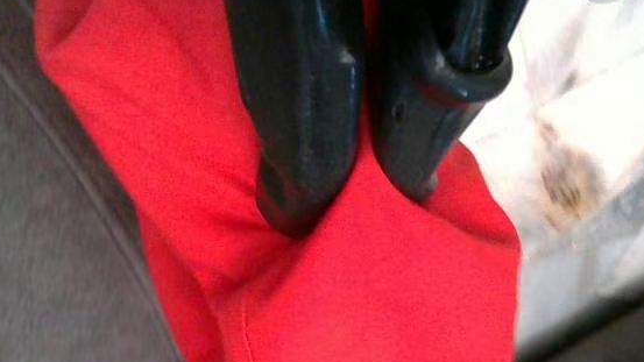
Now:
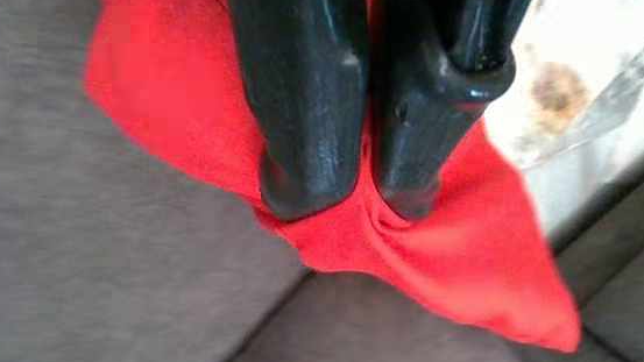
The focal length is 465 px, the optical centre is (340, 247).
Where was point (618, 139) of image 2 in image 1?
[625, 251]
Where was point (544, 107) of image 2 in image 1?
[552, 198]
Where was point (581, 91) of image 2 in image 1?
[596, 190]
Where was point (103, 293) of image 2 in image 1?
out of view
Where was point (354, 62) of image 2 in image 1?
on the gripper
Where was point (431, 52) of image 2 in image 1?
on the gripper
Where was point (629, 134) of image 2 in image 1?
[638, 248]
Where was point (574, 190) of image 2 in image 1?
[567, 297]
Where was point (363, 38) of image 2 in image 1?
on the gripper
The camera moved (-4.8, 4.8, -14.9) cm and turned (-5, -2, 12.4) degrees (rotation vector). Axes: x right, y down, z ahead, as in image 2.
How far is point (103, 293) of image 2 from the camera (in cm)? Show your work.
Match in image 1: out of view, so can't triangulate
Depth ≈ 28.1 cm
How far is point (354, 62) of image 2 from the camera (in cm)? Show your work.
Match in image 1: it moves with the camera, so can't triangulate
Depth ≈ 5.5 cm
